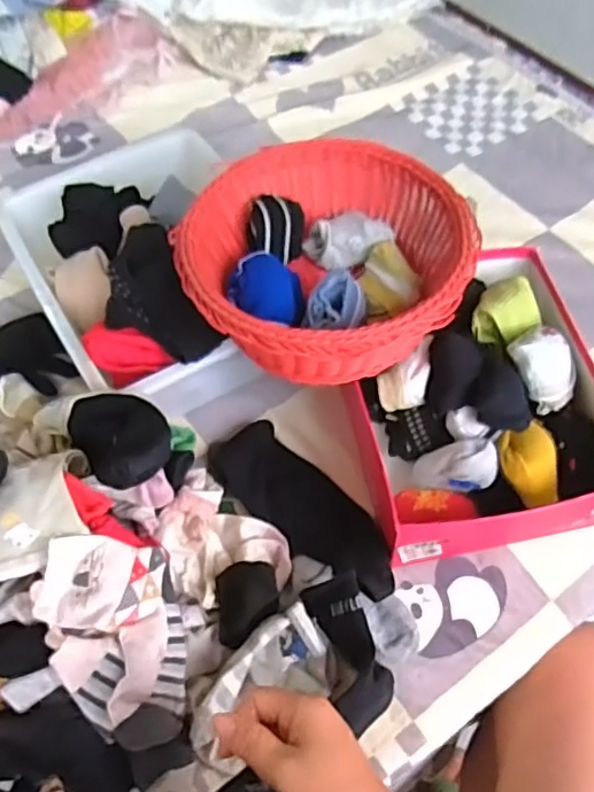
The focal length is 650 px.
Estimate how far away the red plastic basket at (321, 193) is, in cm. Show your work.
Edge pixels: (173, 255), (480, 255)
Real size ≈ 31.1 cm
Size in the image = 480 - 173 = 307 px
Depth = focal length · real size / size in the image = 650 · 31.1 / 307 = 65.8 cm
